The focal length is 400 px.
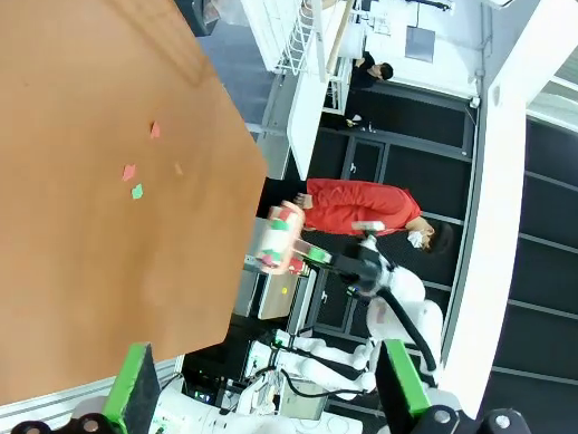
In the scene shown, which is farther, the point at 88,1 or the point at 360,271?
the point at 360,271

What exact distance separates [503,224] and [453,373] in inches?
54.74

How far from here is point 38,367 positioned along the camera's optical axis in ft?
1.298

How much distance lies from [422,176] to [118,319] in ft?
11.895

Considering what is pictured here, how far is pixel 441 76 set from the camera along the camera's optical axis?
12.508 ft

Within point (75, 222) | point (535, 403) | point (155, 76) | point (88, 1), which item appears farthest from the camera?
point (535, 403)

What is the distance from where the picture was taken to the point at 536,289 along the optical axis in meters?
3.354

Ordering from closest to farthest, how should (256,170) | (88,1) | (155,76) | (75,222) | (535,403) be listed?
(88,1), (75,222), (155,76), (256,170), (535,403)

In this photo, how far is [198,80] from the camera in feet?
2.264

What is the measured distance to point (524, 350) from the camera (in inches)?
128.89

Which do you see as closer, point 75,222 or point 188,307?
point 75,222

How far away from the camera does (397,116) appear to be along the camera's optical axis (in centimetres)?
394.9

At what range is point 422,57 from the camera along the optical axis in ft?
11.757

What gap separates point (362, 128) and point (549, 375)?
3.128 meters

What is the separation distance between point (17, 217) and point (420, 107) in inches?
161.24

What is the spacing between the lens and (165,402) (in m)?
0.954

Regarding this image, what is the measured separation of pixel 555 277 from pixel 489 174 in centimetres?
122.8

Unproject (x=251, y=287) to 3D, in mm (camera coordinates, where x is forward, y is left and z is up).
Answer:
(2211, 205, -389)

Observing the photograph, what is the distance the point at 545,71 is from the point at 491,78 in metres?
0.597

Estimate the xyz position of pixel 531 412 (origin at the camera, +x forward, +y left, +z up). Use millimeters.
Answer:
(3142, -2426, -1857)

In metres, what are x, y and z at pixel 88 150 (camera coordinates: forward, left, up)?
(0.437, 0.237, 0.083)

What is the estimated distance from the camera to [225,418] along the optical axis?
94.2cm

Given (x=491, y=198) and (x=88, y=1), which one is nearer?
(x=88, y=1)
